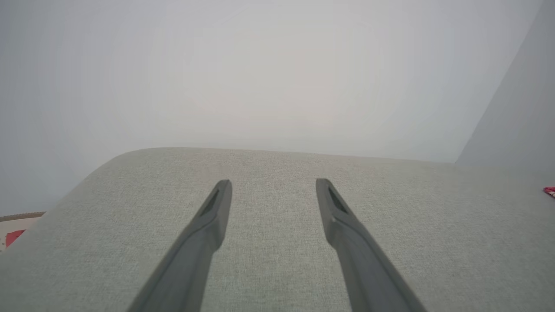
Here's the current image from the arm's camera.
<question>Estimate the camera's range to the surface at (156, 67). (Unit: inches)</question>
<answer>20.7</answer>
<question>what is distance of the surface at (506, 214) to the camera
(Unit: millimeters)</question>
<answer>304</answer>
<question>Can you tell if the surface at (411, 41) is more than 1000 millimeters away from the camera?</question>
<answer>nope</answer>
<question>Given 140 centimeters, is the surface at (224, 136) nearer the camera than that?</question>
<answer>yep</answer>
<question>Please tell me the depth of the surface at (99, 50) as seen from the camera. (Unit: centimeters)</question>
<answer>49.9</answer>
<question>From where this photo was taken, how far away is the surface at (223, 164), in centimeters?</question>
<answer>38.1</answer>
